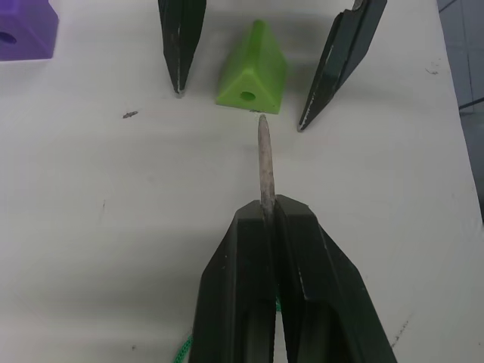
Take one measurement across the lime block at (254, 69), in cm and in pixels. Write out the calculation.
Actual span ~ 4.0 cm
Edges: (246, 109), (264, 21)
Apparent span = sqrt((264 - 246)**2 + (109 - 21)**2) = 90 px
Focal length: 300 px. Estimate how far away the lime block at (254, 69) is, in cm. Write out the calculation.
Distance from the camera = focal length * actual span / apparent span = 300 * 4.0 / 90 = 13.3 cm
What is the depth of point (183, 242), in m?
0.124
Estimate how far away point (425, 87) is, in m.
0.152
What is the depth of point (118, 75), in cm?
15.3
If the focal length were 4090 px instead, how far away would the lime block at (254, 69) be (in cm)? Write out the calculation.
Distance from the camera = focal length * actual span / apparent span = 4090 * 4.0 / 90 = 181.8 cm
